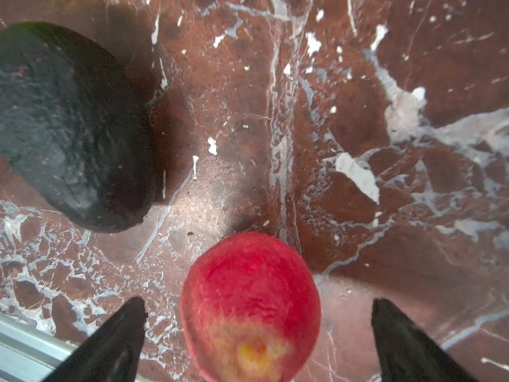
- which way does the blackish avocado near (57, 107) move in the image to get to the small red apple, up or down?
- down
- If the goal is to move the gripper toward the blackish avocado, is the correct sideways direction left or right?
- left
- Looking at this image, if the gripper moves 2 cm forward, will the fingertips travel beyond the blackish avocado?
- no
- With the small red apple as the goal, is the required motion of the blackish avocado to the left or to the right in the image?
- right
